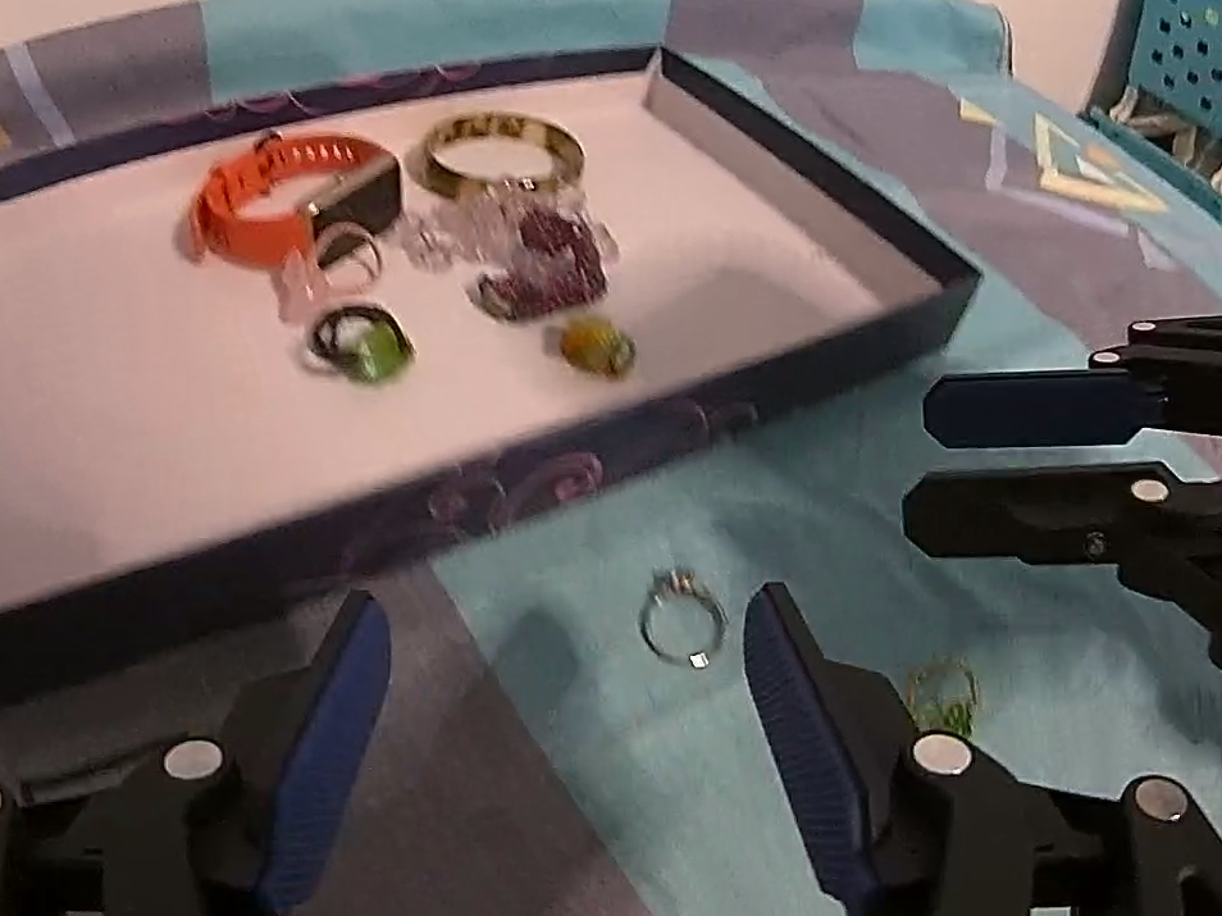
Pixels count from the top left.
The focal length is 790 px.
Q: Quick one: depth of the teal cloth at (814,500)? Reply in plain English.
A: From where the picture was taken, the teal cloth at (814,500) is about 19.4 cm away.
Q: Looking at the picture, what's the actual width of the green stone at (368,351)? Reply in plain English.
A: Edge to edge, the green stone at (368,351) spans 2.1 cm.
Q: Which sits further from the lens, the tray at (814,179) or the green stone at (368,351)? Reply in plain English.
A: Ranking the green stone at (368,351) and the tray at (814,179) by depth, the farther comes out as the tray.
